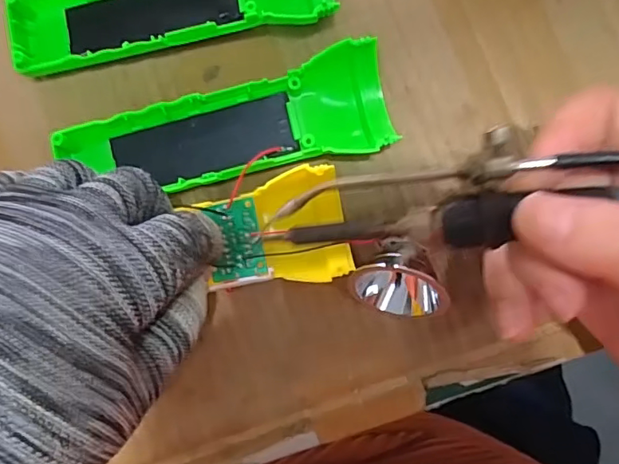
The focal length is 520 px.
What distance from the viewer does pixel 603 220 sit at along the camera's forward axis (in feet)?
0.548

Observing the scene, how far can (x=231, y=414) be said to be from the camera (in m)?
0.256

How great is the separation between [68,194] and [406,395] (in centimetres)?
18.3

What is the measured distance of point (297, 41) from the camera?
0.891 feet

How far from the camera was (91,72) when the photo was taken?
10.54 inches

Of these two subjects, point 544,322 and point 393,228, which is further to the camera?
point 544,322

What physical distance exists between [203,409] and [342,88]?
17.2cm

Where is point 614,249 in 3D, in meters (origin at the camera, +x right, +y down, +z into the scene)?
(0.091, 0.005, 0.166)

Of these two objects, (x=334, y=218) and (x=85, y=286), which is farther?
(x=334, y=218)

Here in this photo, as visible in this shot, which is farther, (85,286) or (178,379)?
(178,379)

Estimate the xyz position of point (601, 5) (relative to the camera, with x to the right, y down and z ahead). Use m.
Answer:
(0.145, -0.114, 0.280)

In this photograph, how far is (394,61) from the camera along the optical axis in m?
0.273

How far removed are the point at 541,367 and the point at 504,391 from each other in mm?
188

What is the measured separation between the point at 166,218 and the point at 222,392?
0.382ft

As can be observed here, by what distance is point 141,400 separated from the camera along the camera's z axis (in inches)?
6.55

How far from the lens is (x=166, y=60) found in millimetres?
267

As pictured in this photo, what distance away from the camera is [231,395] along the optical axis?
0.840ft

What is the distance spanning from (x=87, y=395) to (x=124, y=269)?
3.6cm

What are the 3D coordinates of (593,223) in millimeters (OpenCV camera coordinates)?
(86, -2, 168)

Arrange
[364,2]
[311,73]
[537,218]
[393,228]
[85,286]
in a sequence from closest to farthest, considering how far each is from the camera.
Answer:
[85,286], [537,218], [393,228], [311,73], [364,2]

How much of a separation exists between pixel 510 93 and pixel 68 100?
8.92 inches

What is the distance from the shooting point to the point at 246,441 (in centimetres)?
25.6

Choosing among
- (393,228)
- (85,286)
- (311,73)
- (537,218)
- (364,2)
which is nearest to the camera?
(85,286)
